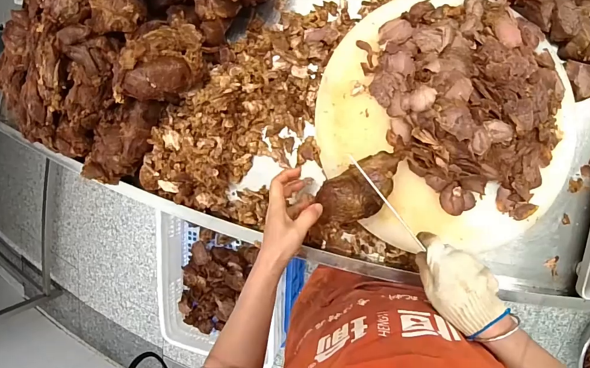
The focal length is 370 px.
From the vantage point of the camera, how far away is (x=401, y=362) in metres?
0.278

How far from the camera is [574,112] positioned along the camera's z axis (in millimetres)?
487

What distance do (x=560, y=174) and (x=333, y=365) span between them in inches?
18.68

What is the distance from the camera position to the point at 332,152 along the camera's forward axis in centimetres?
57.9

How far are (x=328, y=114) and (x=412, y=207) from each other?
0.198m

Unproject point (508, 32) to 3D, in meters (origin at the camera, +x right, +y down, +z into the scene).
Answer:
(0.313, -0.219, 0.450)

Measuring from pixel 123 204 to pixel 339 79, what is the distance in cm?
147.3

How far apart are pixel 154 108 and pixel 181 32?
0.144 m

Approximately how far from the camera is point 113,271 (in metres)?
1.781

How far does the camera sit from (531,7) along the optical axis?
45.9 centimetres

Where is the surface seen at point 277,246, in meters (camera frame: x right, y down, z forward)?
(-0.023, 0.080, 0.475)

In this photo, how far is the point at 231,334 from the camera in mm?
438

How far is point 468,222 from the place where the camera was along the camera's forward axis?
0.538 meters

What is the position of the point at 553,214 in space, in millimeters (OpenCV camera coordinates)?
(444, 70, 535)

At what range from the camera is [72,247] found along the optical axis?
183.7cm

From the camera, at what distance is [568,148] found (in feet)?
1.613

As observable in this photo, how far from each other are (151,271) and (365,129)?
4.950ft
